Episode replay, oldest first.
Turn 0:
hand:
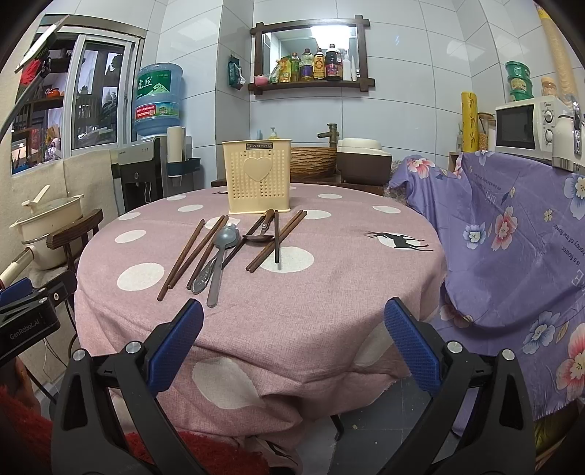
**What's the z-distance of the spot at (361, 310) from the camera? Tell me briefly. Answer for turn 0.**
Maybe 18.7 centimetres.

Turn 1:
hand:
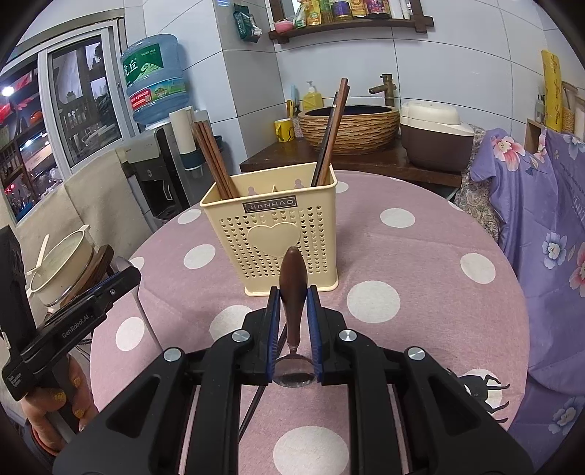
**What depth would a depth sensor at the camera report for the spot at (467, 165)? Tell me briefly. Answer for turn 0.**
Estimated at 85.2 centimetres.

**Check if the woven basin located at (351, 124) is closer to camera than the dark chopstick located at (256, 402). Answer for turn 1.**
No

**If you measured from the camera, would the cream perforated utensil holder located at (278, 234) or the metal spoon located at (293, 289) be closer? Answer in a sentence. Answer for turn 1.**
The metal spoon is closer to the camera.

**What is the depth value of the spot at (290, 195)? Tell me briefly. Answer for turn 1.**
Estimated at 21.0 centimetres.

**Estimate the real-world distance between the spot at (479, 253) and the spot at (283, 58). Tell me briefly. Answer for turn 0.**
About 144.2 centimetres apart.

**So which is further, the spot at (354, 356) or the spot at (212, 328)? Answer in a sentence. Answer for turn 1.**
The spot at (212, 328) is further.

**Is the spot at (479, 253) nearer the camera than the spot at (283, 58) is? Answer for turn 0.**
Yes

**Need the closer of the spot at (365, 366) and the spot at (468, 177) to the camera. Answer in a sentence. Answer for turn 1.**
The spot at (365, 366) is nearer the lens.

